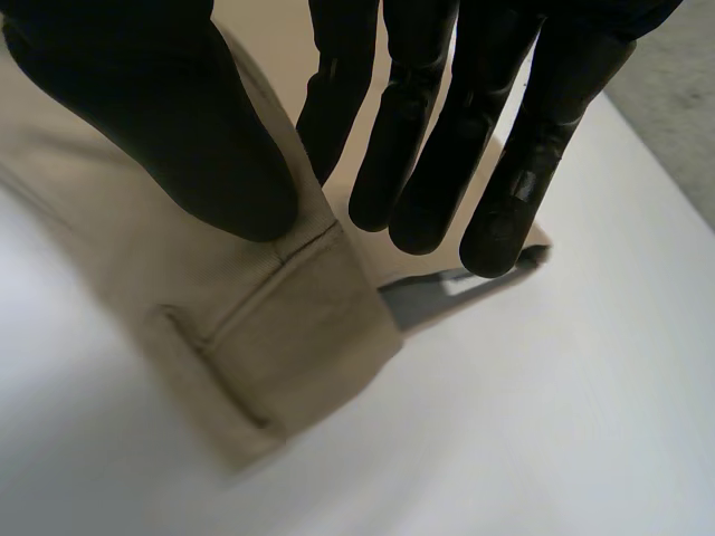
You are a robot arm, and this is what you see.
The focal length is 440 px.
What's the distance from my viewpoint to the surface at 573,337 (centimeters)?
around 44.7 cm
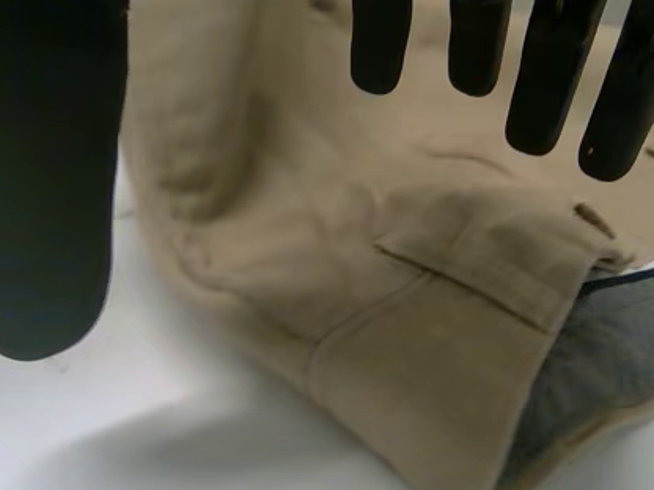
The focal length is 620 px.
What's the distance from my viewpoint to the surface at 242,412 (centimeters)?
around 30.1 cm
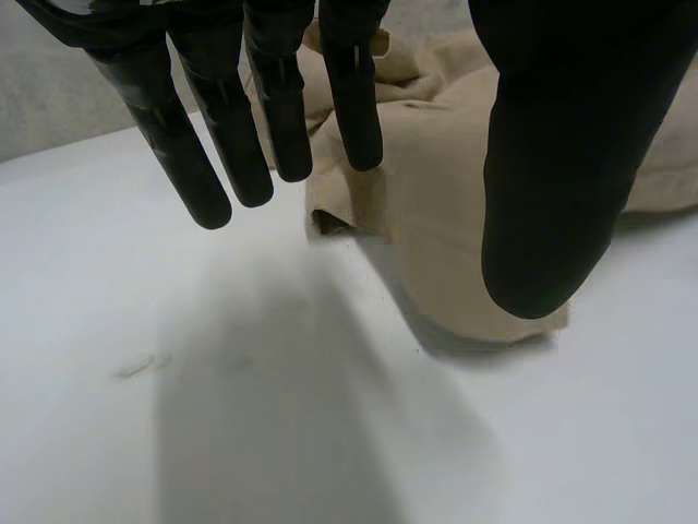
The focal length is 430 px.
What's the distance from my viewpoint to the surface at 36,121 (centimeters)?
around 61.3 cm
